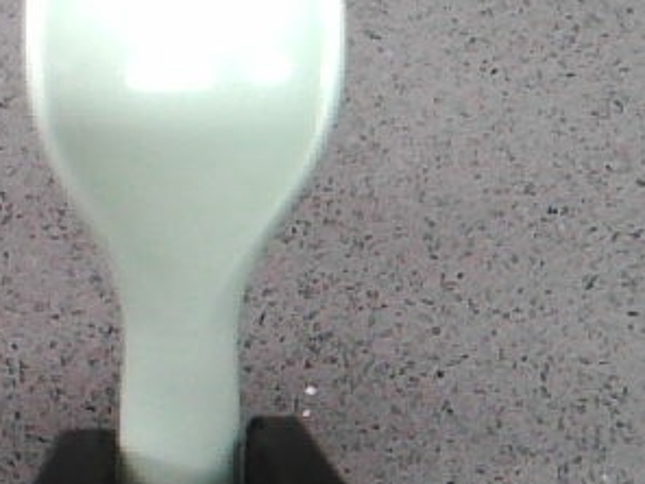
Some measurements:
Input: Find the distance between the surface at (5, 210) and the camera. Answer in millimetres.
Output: Approximately 330 mm.
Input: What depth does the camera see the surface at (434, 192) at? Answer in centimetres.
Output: Approximately 35.9 cm.
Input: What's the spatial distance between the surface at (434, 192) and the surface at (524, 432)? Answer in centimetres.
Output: Approximately 8.0 cm.
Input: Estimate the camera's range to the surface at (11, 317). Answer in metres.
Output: Approximately 0.323 m.
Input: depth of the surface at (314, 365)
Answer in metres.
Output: Approximately 0.338 m.
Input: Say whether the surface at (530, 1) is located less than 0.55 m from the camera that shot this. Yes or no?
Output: Yes.
